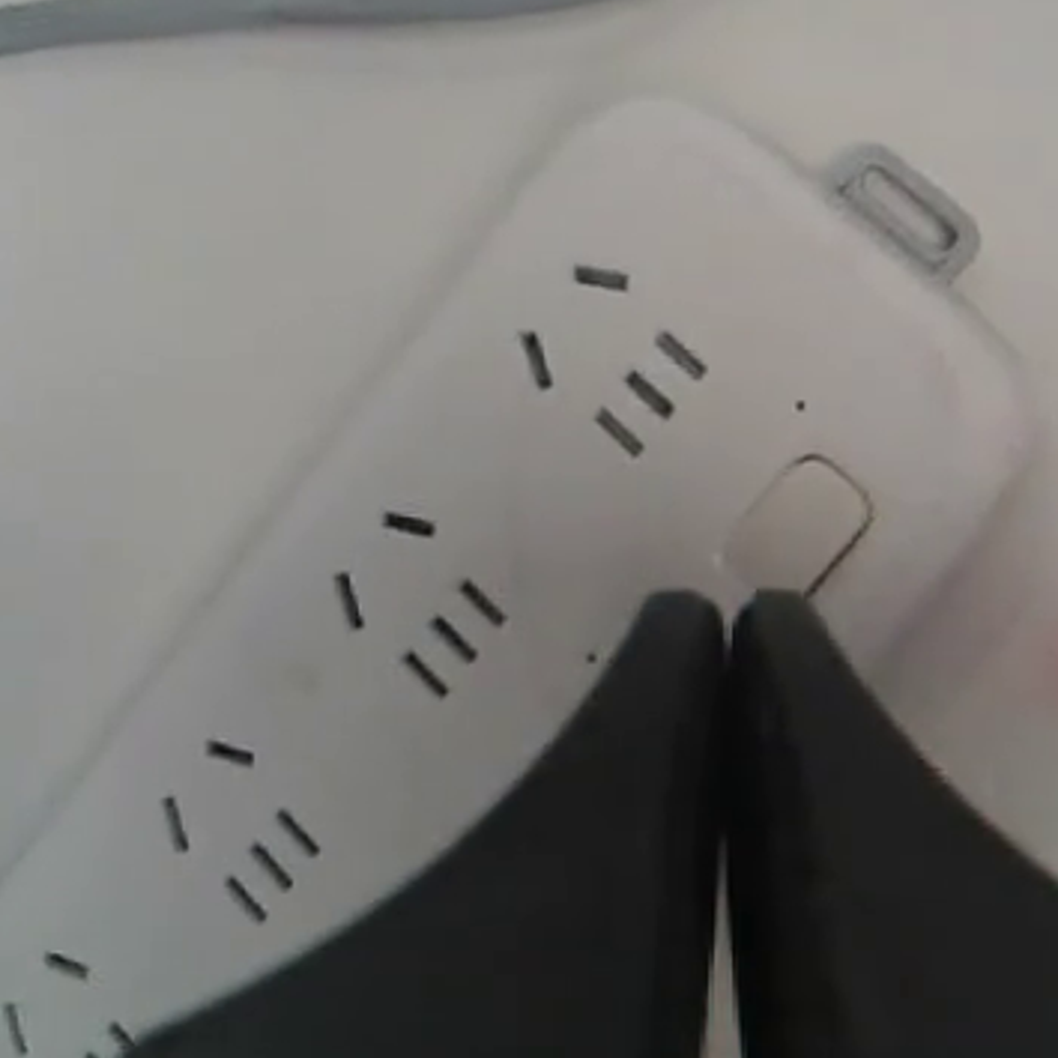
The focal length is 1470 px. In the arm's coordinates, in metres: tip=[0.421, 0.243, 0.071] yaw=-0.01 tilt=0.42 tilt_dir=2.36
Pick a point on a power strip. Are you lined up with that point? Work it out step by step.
Power strip: pixel (691, 378)
Going straight down, the gripper lands at: (864, 610)
Offset right in the picture ≈ -0.022 m
Offset up in the picture ≈ 0.028 m
Picture right, in the arm's axes = (cos(yaw), sin(yaw)) = (cos(-0.01), sin(-0.01)) = (1.000, -0.010)
Picture up, in the arm's axes = (-sin(yaw), cos(yaw)) = (0.010, 1.000)
Move = offset right · picture right + offset up · picture up = -0.022 · (1.000, -0.010) + 0.028 · (0.010, 1.000) = (-0.022, 0.028) m
New position = tip + move = (0.421, 0.243) + (-0.022, 0.028) = (0.399, 0.271) m
Length of the move = √((-0.022)² + 0.028²) = 0.036 m
Lined up (within 0.02 m)? 0.036 ≥ 0.02, so no
